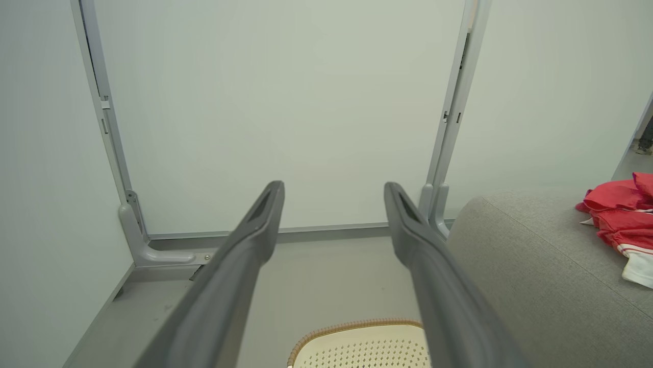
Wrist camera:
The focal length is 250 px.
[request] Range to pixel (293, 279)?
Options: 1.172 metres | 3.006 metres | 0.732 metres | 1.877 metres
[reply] 0.732 metres
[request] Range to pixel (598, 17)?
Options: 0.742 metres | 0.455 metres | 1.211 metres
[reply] 0.742 metres
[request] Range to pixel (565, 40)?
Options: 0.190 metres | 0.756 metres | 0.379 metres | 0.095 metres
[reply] 0.756 metres
